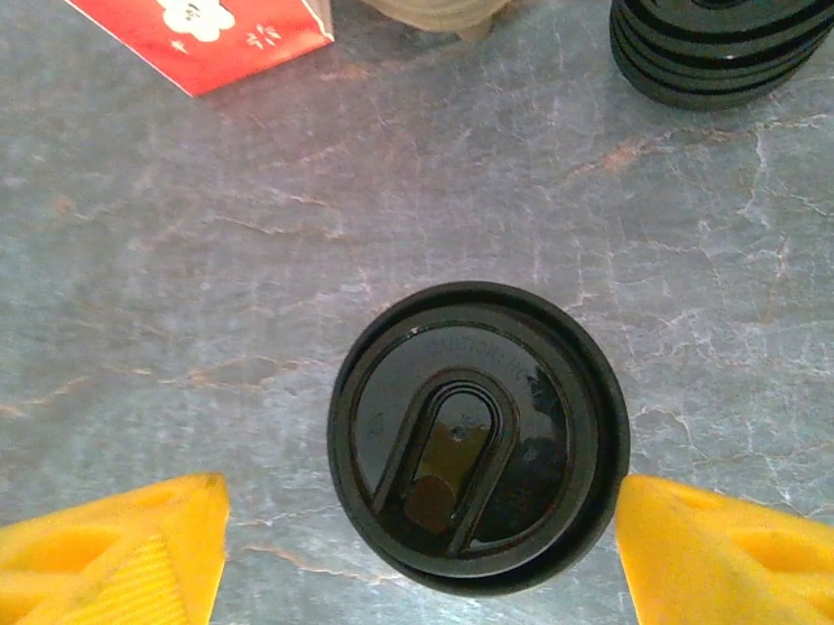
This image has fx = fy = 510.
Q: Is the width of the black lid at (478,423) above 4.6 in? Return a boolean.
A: False
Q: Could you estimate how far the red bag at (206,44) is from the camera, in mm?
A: 298 mm
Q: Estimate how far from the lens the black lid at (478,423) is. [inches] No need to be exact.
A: 5 in
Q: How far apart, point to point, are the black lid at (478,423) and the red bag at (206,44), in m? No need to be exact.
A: 0.29 m
